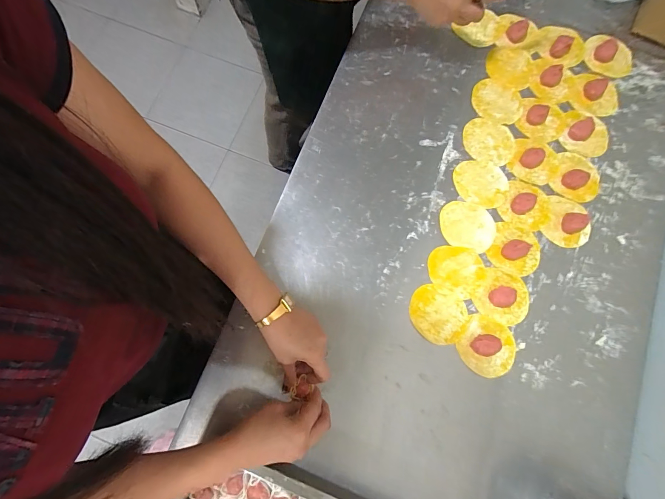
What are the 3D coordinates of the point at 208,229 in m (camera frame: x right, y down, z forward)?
(-0.140, -0.022, 0.368)

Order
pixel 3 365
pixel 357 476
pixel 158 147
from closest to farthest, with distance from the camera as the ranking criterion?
pixel 3 365
pixel 158 147
pixel 357 476

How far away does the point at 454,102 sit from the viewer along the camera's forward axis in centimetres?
60.5

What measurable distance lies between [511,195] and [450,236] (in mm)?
126

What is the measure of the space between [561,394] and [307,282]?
40.1cm

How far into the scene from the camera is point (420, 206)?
0.557 metres

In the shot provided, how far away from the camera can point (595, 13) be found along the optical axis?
68.0 centimetres

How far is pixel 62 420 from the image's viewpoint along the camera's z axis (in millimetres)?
182

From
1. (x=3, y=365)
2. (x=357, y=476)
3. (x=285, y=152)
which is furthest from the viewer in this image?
(x=285, y=152)

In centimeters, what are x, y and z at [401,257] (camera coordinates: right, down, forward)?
(10.6, 1.3, 53.5)

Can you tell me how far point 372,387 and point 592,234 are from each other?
42.7cm

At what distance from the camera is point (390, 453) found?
465 millimetres

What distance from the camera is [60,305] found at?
0.172m

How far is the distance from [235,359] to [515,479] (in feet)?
1.391

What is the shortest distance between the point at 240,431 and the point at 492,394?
35.7 cm

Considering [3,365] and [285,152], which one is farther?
[285,152]

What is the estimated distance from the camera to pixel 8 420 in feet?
0.507

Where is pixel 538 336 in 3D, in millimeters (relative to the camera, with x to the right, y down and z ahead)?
(305, 130, 524)

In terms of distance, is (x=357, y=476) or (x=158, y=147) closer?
(x=158, y=147)

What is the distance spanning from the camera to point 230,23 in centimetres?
142.9

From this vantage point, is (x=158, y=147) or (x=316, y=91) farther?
(x=316, y=91)

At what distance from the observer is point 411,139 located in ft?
1.912

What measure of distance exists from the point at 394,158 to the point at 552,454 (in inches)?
19.31
